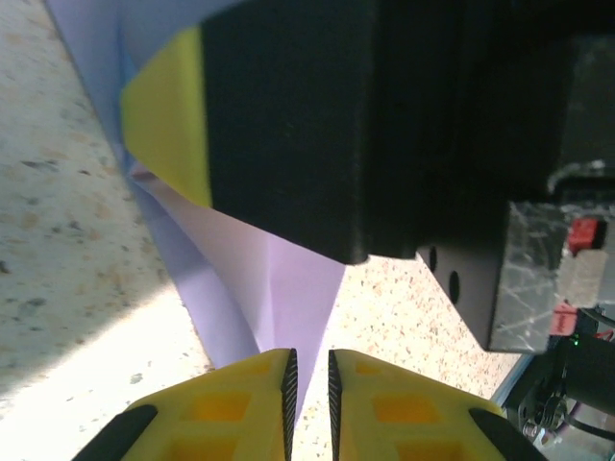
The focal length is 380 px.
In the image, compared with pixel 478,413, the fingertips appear higher.
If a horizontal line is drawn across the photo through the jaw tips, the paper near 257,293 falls above it.
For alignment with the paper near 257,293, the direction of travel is left.
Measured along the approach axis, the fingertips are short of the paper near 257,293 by 4.3 cm.
